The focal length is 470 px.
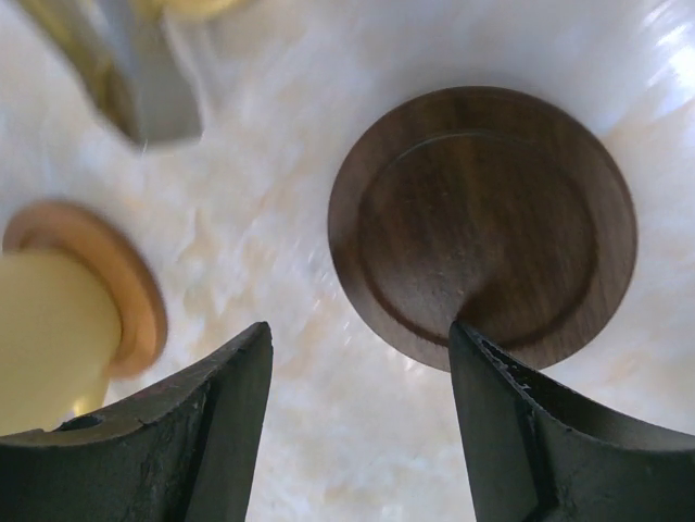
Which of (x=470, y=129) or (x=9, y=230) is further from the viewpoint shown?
(x=9, y=230)

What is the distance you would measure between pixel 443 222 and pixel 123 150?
12.7 cm

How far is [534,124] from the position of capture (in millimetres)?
116

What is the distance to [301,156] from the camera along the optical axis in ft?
0.503

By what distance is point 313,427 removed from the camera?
0.203 meters

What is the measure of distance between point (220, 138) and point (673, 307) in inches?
5.89

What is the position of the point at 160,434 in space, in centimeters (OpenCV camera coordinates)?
(-2.7, 2.5, 7.0)

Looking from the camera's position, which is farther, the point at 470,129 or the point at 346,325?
the point at 346,325

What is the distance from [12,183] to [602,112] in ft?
0.778

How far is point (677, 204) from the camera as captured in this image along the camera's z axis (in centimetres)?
11.5

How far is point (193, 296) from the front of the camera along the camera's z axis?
0.655 ft

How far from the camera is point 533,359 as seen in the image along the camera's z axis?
5.48 inches

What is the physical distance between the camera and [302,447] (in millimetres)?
211

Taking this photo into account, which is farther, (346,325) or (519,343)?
(346,325)

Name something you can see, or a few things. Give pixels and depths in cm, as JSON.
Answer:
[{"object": "bare coaster", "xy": [483, 224], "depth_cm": 12.8}]

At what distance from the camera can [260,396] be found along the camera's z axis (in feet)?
0.428

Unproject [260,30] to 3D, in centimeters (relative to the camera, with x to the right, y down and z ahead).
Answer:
(-2.6, -6.9, 14.2)

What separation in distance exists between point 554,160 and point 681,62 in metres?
0.034
